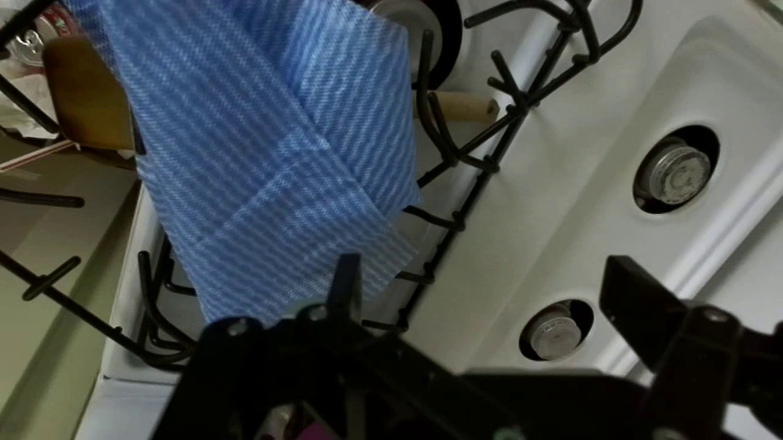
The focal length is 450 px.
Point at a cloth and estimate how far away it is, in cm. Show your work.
Position in the image: (265, 81)
Endpoints: (139, 164), (414, 142)
Size in pixels = √((414 - 139)² + (164 - 142)²) = 276 px
True size ≈ 14.3 cm
Depth = focal length × true size / size in pixels = 450 × 14.3 / 276 = 23.3 cm
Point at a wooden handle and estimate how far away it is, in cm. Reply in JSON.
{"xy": [466, 107], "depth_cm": 35.8}
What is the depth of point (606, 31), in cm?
34.4
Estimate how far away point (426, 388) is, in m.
0.083
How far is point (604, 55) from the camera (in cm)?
35.5
